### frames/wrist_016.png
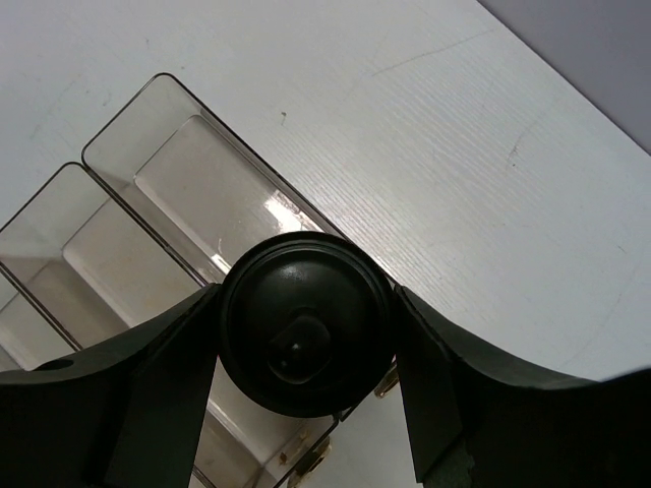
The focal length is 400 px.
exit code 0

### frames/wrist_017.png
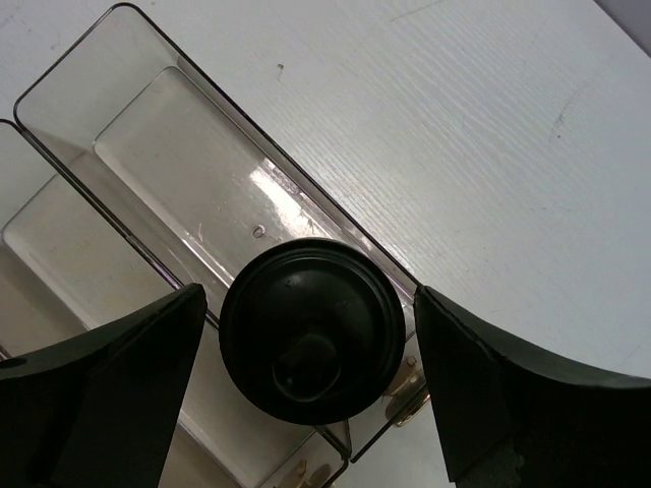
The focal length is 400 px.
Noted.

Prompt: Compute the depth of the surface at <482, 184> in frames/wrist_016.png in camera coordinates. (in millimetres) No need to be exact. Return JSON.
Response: {"result_mm": 294}

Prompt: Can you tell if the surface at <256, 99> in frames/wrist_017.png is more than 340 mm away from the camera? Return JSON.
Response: {"result": false}

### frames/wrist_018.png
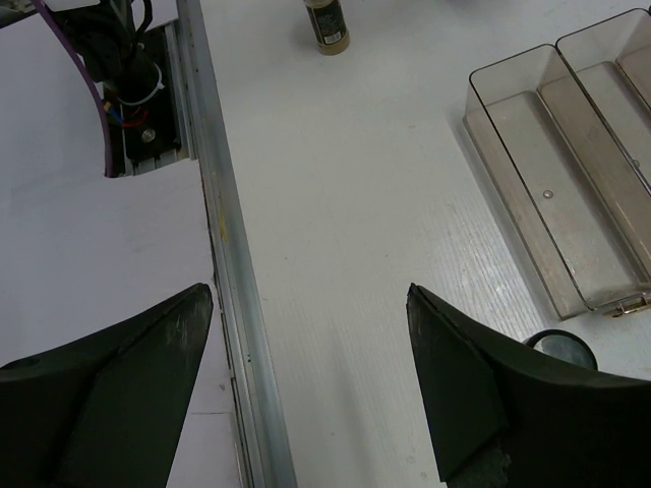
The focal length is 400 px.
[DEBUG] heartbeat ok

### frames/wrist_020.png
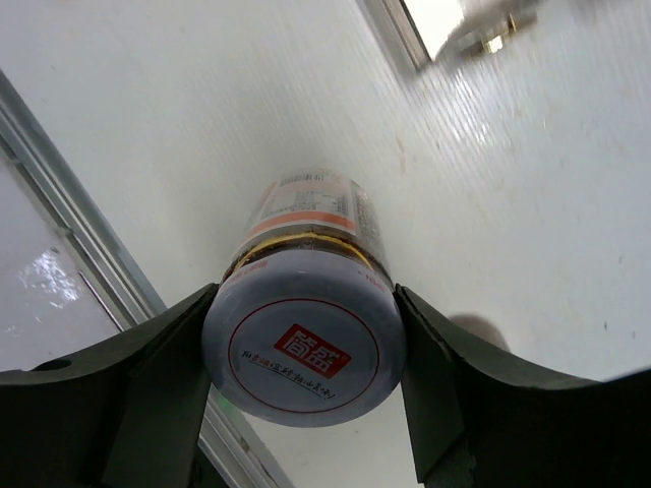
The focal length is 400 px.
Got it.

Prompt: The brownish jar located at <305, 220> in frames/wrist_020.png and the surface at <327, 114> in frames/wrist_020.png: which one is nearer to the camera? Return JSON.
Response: {"result": "brownish jar located at <305, 220> in frames/wrist_020.png"}

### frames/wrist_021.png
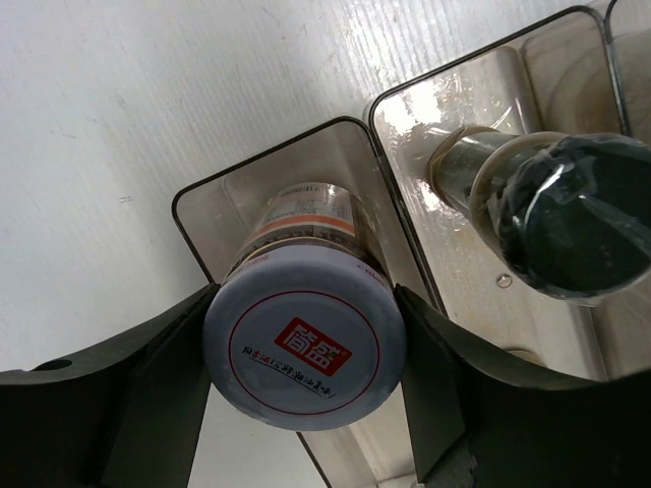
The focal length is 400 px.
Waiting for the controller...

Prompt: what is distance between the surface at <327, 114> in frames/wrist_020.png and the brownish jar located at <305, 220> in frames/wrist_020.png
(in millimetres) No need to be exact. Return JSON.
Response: {"result_mm": 155}

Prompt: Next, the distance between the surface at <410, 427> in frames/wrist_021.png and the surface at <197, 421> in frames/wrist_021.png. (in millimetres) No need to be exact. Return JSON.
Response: {"result_mm": 64}

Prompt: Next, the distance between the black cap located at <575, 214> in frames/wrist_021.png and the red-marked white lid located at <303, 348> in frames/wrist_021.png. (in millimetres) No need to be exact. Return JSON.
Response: {"result_mm": 78}

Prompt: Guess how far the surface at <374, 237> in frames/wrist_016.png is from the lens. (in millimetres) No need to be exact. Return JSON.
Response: {"result_mm": 294}

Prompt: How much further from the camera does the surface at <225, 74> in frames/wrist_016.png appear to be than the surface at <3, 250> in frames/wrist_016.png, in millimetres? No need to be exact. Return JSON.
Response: {"result_mm": 56}

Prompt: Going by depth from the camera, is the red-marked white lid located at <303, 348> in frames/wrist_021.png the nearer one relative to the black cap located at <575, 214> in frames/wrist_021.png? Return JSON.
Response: {"result": false}

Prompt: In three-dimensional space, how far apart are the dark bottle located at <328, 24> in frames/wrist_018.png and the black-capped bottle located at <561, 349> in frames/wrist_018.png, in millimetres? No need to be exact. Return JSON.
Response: {"result_mm": 394}

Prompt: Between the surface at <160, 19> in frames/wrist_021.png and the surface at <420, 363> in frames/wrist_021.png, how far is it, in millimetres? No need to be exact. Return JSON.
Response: {"result_mm": 185}

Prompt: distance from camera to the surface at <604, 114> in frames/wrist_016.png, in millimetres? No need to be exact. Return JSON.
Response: {"result_mm": 298}

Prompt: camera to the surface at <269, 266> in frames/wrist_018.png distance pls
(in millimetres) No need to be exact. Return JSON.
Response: {"result_mm": 408}

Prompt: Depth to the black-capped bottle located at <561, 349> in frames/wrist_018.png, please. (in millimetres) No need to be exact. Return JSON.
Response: {"result_mm": 235}

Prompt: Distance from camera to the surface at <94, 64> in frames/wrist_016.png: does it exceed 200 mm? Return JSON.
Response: {"result": true}

